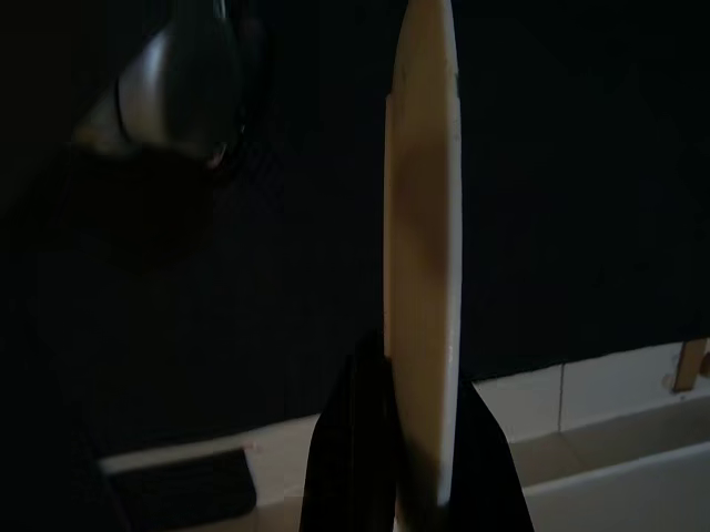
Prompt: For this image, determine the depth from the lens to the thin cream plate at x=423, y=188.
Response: 71 millimetres

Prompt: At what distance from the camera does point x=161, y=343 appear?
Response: 623 millimetres

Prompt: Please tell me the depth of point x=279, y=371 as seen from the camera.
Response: 657 millimetres

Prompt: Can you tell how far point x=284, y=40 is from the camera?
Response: 515 millimetres

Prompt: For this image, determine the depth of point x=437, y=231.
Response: 66 millimetres

